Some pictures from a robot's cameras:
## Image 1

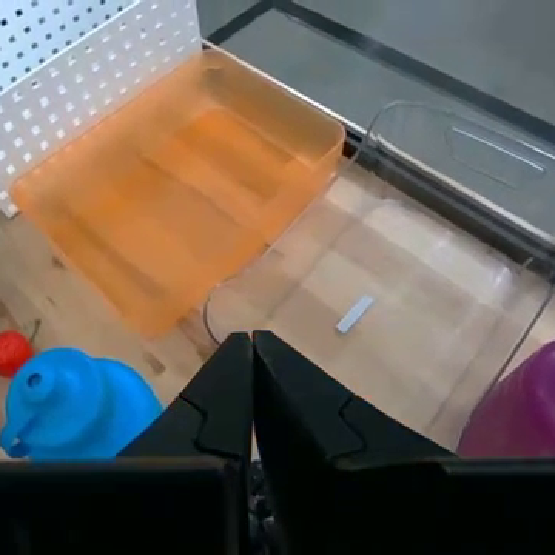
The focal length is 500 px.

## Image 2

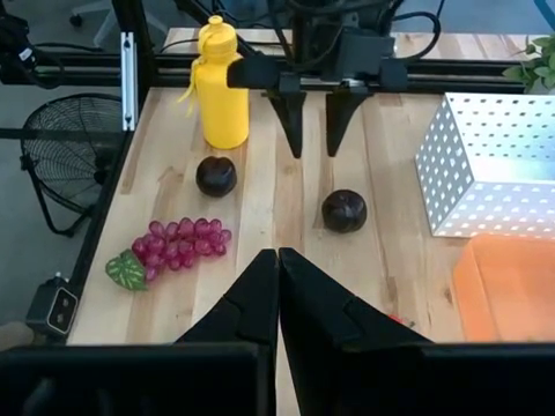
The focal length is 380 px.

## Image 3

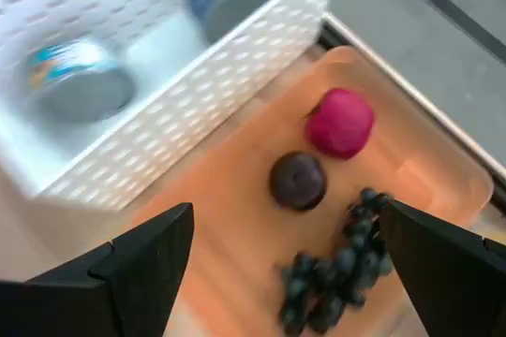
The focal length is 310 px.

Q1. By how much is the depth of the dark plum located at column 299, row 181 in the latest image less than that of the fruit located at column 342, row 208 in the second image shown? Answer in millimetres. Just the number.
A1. 201

